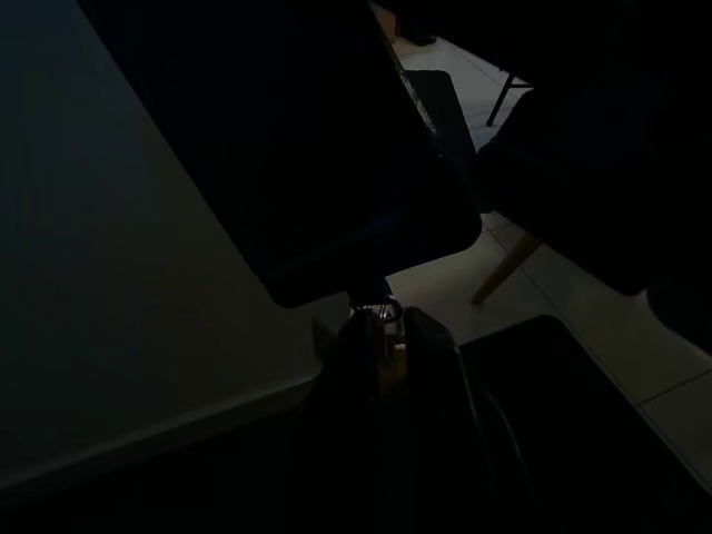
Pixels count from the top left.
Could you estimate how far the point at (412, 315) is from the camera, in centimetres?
10.8 cm.
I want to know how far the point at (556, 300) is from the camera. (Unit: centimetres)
110.4 cm.
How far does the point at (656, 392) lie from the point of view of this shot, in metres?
0.991 m.
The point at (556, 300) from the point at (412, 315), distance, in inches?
43.4 in.
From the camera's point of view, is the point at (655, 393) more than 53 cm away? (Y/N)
Y.
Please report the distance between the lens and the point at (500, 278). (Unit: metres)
0.998 m.
